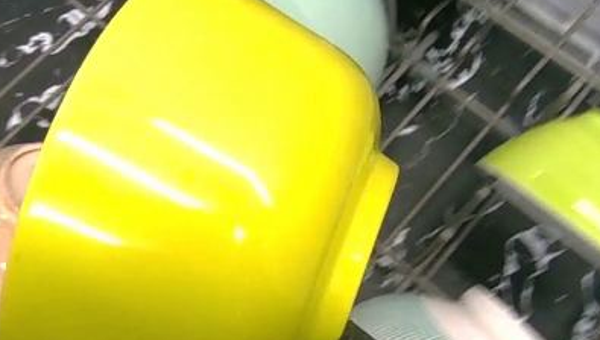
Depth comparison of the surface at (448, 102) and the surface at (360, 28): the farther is the surface at (448, 102).
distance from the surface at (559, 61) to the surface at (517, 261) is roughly 13.5 cm
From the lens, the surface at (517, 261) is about 41.2 cm away.
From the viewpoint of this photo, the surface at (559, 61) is 45.5 cm away.
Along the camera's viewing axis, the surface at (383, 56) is 36.6 cm out.
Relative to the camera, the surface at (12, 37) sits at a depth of 44.2 cm.
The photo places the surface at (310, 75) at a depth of 12.0 cm.
